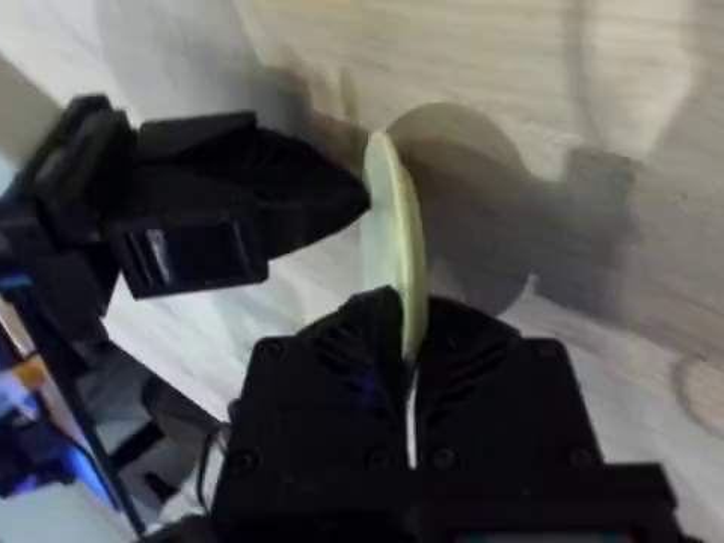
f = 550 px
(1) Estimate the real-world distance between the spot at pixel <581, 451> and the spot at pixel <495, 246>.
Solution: approx. 0.13 m
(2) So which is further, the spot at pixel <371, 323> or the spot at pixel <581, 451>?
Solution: the spot at pixel <371, 323>
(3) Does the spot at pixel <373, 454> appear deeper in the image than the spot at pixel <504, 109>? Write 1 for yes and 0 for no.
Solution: 0
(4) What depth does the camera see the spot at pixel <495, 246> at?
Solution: approx. 0.23 m
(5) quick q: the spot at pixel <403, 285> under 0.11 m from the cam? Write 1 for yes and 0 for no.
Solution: 0
